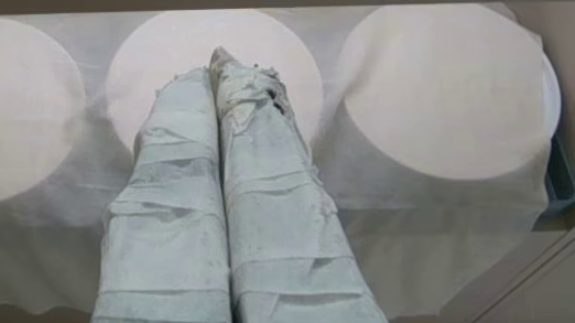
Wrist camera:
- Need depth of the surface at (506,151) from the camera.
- About 80 cm.
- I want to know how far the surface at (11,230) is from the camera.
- Roughly 70 cm from the viewpoint.
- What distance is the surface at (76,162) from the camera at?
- Somewhere near 73 cm.
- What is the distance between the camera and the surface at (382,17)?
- The surface at (382,17) sits about 85 cm away.
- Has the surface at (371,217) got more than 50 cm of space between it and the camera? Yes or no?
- yes
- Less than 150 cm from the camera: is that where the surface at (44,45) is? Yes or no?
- yes
